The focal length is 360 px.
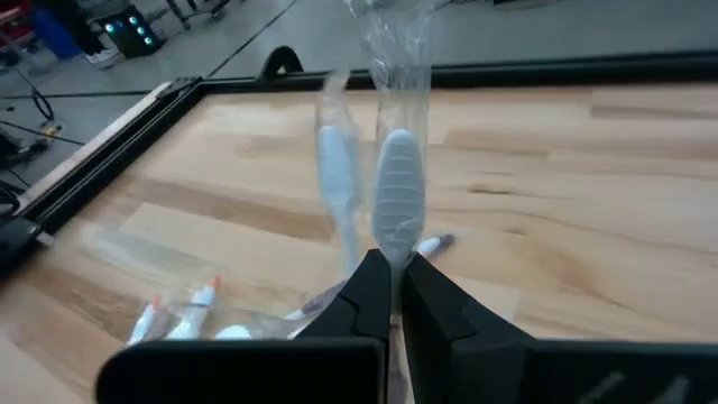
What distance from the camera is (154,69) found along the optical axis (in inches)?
153.38

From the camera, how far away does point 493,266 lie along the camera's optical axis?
24.6cm

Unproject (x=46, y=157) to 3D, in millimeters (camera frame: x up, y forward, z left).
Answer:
(392, 3074, 2661)

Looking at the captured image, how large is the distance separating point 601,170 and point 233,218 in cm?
32.4

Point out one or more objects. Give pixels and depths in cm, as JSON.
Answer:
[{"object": "wrapped toothbrush", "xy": [395, 195], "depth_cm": 10.1}]

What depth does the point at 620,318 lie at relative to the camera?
202 millimetres

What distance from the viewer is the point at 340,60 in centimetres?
269.3

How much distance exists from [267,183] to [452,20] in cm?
271.2

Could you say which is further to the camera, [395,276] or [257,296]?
[257,296]

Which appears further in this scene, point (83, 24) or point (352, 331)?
point (83, 24)

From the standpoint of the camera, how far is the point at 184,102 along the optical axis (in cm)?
58.3

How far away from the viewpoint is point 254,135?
0.466 metres

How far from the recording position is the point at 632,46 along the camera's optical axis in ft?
5.969

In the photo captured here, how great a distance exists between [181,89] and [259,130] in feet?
0.775

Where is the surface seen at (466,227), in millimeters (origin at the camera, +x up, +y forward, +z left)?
(-18, 274, -80)

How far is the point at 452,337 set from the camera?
6.0 centimetres

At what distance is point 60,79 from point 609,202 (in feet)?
20.465

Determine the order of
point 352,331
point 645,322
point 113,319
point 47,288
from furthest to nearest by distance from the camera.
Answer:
point 47,288
point 113,319
point 645,322
point 352,331
